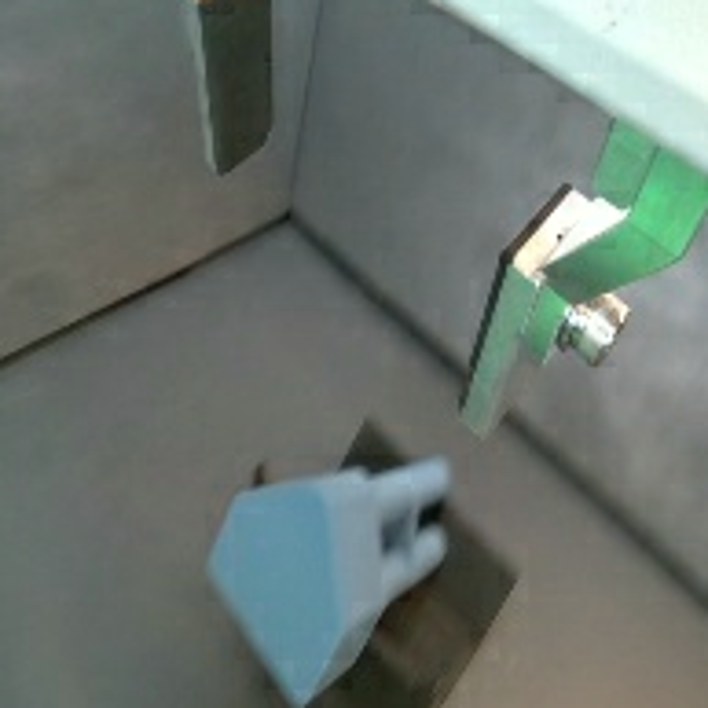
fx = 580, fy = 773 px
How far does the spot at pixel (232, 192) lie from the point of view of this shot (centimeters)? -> 52.4 centimeters from the camera.
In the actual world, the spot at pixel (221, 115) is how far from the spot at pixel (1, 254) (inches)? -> It comes to 12.7 inches.
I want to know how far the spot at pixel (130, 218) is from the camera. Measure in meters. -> Approximately 0.459 meters.
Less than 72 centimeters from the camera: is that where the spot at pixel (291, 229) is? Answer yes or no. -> yes
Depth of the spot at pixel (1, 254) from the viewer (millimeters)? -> I'd say 395 millimeters.
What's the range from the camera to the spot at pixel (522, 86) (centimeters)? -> It's roughly 50.9 centimeters from the lens.
